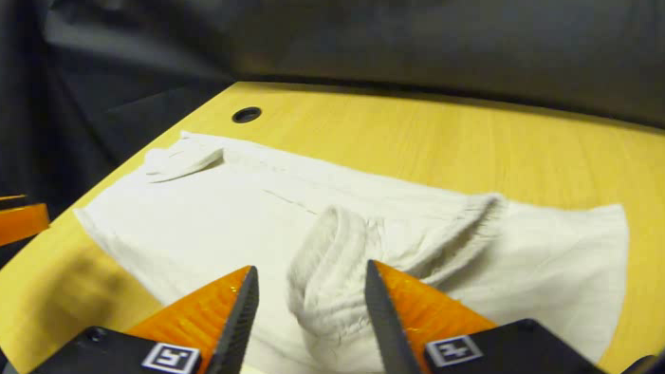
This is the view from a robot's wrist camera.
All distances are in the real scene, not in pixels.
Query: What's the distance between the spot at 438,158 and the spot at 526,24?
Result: 302 millimetres
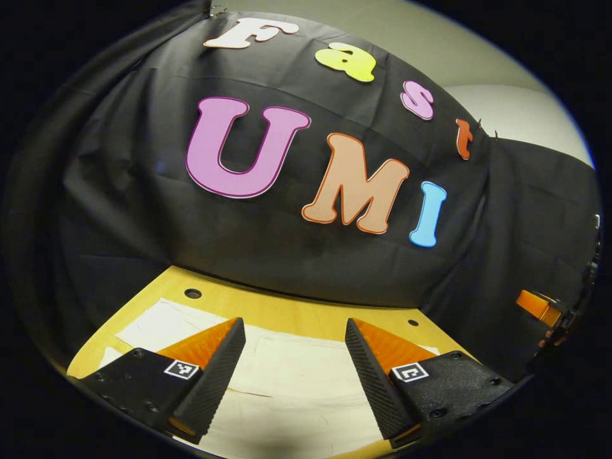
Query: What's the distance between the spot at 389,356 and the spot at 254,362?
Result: 396 millimetres
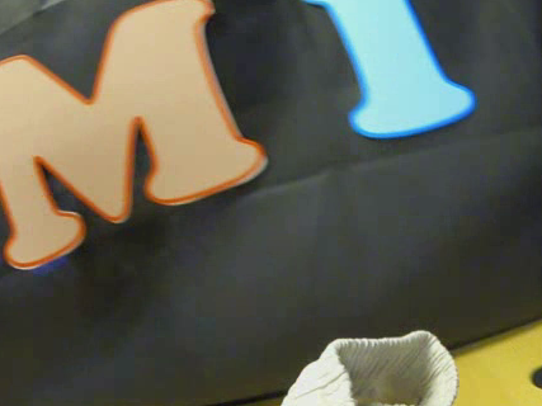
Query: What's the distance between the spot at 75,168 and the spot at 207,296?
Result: 286 millimetres
